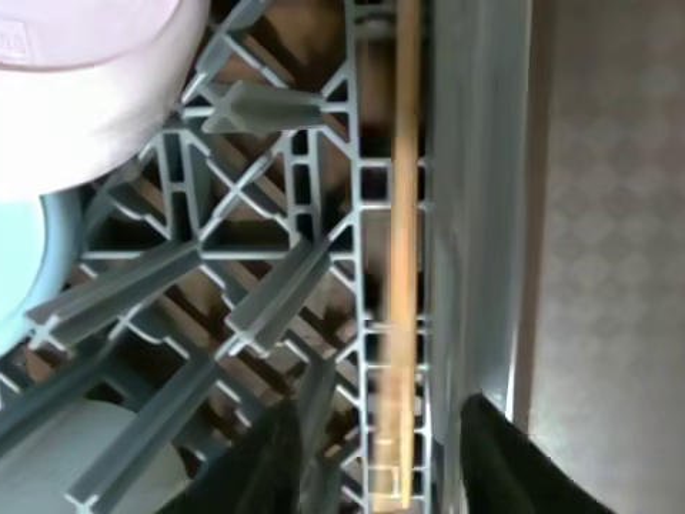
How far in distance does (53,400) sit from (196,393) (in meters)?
0.06

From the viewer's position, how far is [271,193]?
18.1cm

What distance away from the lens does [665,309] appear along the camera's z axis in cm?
18.0

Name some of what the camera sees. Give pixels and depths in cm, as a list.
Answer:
- chopsticks (404,257): 17.6 cm

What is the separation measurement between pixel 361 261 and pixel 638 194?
0.11 m

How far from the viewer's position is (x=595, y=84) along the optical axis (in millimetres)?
160

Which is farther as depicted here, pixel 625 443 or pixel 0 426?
pixel 625 443

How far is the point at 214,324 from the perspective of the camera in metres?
0.21

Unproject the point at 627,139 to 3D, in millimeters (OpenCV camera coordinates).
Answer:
(105, -44, 164)

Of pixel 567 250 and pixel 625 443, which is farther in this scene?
pixel 625 443

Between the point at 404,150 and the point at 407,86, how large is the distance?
0.85 inches

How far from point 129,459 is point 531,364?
0.509 ft

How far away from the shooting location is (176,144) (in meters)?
0.18

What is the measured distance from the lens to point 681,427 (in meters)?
0.19

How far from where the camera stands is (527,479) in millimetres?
60

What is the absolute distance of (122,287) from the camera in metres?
0.14

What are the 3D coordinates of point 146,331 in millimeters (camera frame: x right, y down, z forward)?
(-81, 31, 197)

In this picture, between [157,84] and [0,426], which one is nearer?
[157,84]
